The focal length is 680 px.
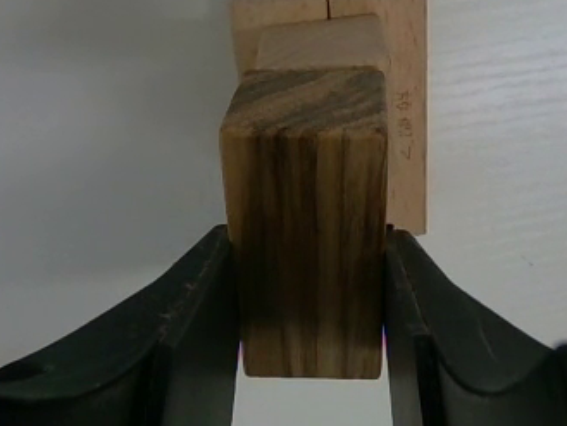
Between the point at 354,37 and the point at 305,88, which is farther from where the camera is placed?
the point at 354,37

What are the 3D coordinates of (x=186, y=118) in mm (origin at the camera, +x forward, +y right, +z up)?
(197, -28, 28)

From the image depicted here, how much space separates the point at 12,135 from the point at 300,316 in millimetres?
114

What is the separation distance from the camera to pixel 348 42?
0.494ft

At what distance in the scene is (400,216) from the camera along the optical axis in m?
0.199

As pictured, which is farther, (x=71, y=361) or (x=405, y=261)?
(x=405, y=261)

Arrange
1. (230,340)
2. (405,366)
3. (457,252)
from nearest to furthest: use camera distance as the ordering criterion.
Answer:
(405,366) → (230,340) → (457,252)

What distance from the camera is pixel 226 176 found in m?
0.124

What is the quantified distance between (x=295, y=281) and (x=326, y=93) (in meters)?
0.037

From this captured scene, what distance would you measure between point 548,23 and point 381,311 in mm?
98

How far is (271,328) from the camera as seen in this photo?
5.47 inches

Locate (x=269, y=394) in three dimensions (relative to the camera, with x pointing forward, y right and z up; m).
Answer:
(0.263, -0.005, -0.068)

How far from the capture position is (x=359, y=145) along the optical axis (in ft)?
0.383

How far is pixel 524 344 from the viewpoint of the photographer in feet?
0.263

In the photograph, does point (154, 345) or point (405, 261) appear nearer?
point (154, 345)

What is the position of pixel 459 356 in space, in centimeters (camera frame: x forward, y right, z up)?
(7.6, 2.0, -1.6)

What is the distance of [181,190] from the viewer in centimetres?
21.1

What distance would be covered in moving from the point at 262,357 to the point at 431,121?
0.090 metres

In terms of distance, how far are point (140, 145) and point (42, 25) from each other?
4.3 centimetres

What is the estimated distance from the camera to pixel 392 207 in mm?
197

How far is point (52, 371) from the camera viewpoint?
0.242ft

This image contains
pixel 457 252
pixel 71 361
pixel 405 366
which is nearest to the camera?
pixel 71 361

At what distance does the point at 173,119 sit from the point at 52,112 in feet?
0.112
